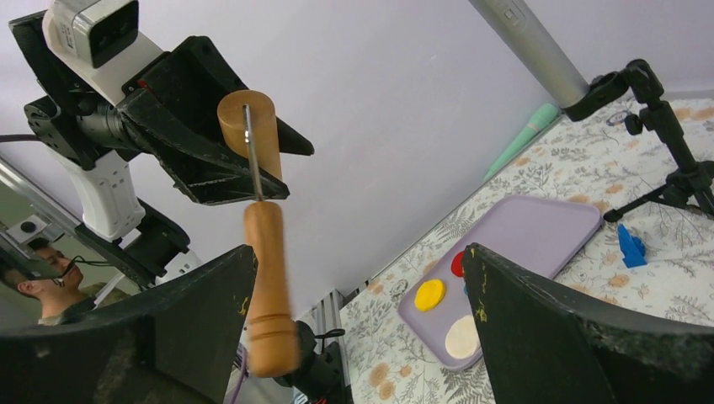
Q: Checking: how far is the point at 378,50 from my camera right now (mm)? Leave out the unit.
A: 787
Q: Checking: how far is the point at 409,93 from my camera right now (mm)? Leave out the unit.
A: 821
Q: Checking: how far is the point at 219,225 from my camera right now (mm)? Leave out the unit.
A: 832
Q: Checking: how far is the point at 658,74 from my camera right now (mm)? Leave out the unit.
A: 609
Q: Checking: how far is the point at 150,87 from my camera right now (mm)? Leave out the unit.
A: 254
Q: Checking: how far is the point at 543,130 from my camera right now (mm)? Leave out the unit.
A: 851
